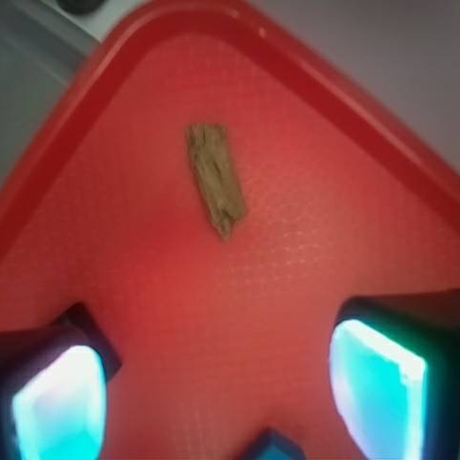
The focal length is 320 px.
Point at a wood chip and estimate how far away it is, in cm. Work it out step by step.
Position in the image: (212, 163)
Opposite edges: (202, 123), (231, 233)
Size in the image = sqrt((231 - 202)**2 + (233 - 123)**2) = 114 px
True size ~ 6.1 cm
Distance = focal length * true size / size in the image = 320 * 6.1 / 114 = 17.1 cm
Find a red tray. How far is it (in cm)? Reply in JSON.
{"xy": [218, 326], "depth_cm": 18.6}
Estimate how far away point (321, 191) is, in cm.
17.5
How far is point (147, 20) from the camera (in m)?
0.16
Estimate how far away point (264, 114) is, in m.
0.17
